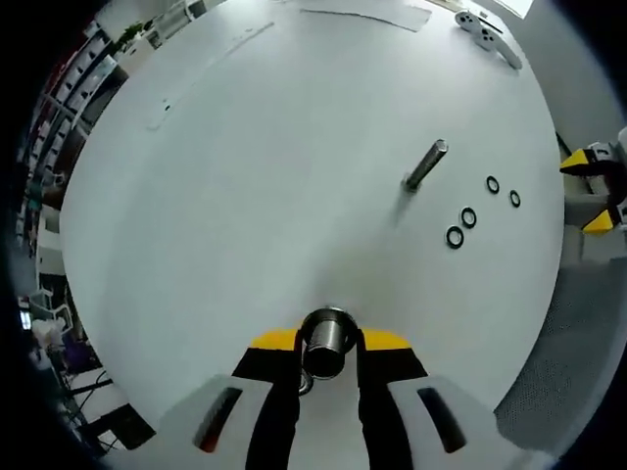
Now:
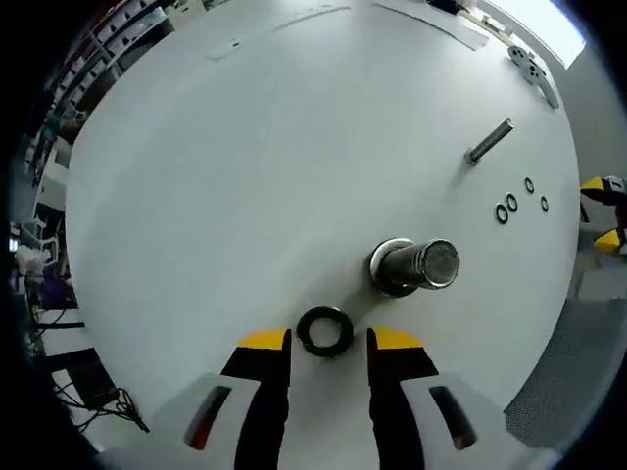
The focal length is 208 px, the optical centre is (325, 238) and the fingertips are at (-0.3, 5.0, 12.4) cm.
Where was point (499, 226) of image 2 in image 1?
[453, 251]
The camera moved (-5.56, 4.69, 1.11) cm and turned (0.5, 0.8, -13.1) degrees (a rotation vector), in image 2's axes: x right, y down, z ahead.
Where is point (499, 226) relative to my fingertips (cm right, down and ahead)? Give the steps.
Same point in image 1: (453, 251)
Lens distortion: too large to triangulate
Depth by eye: about 13.7 cm
Right of the camera: about 15.4 cm
Down from the camera: about -1.0 cm
From the fingertips = (right, down, depth) - fingertips = (15.4, -1.0, 13.7) - (-0.3, 5.0, 12.4) = (15.7, -6.0, 1.3) cm
Between the fingers? no
